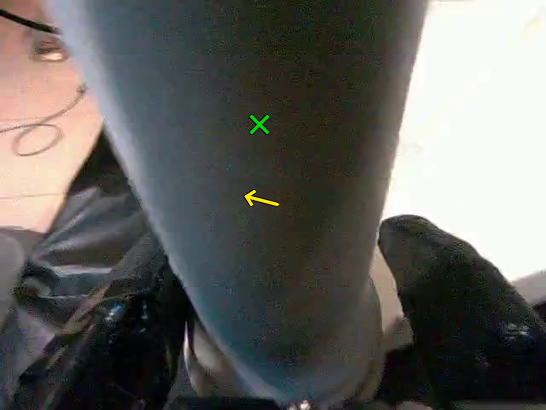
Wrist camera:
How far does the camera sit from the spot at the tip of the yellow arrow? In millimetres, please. Approximately 48 mm.
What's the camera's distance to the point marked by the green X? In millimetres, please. Approximately 41 mm.
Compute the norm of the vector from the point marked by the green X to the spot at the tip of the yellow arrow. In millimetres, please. Approximately 11 mm.
